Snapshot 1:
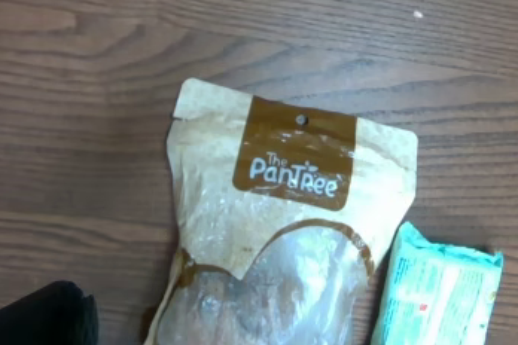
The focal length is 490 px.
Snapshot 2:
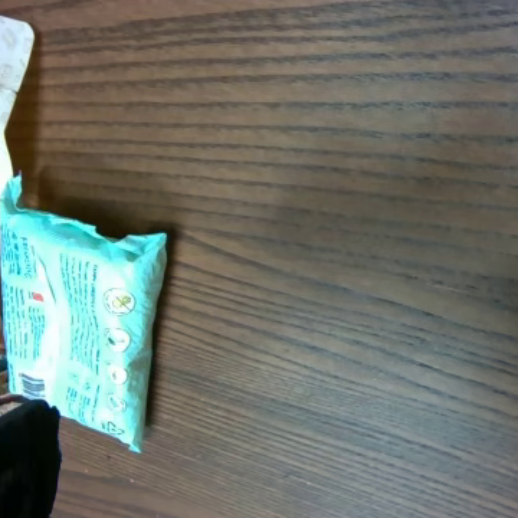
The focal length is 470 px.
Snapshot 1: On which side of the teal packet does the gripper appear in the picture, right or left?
Left.

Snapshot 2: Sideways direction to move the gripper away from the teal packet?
Right.

